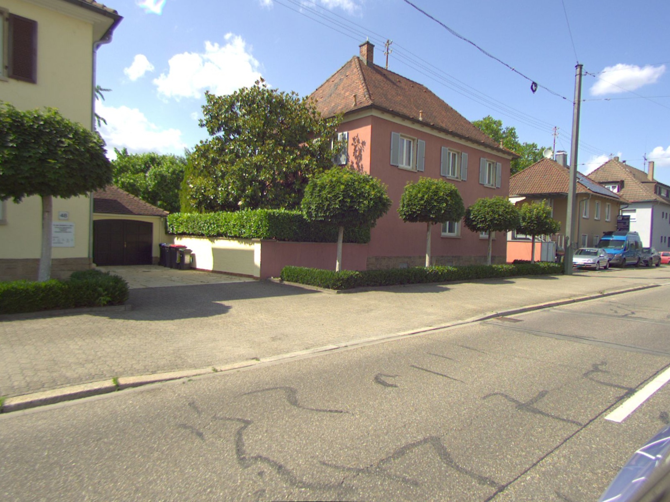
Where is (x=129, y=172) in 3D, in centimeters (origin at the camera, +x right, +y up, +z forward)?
(-1418, 520, 2797)

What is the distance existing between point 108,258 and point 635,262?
3725 centimetres

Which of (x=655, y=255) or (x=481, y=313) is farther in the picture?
(x=655, y=255)

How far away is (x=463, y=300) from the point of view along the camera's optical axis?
11.1 meters

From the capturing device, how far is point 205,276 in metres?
15.3

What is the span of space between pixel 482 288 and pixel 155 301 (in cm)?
1007

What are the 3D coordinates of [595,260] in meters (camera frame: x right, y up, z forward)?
(16.68, -0.60, 27.52)

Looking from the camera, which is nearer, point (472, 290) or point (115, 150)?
point (472, 290)

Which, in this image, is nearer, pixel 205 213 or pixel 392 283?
pixel 392 283

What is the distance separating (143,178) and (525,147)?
53145mm

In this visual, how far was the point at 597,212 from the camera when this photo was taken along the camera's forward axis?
35762 millimetres

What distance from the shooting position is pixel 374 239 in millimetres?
17719

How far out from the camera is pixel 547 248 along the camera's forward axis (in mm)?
30097

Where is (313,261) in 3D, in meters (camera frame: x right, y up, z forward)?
(-0.82, -0.37, 15.39)

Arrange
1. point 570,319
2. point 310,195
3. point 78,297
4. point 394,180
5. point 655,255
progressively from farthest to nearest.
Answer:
point 655,255 → point 394,180 → point 310,195 → point 570,319 → point 78,297

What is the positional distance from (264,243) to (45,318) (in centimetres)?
771

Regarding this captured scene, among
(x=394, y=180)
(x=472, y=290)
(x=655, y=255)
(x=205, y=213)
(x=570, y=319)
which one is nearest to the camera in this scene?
(x=570, y=319)

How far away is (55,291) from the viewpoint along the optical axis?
6.99 metres

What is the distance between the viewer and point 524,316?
9.63 metres

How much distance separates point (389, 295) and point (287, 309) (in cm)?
361

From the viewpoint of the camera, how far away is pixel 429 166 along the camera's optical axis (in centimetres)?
2005

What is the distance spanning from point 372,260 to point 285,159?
5.39 m

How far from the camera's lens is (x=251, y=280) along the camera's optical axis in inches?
550
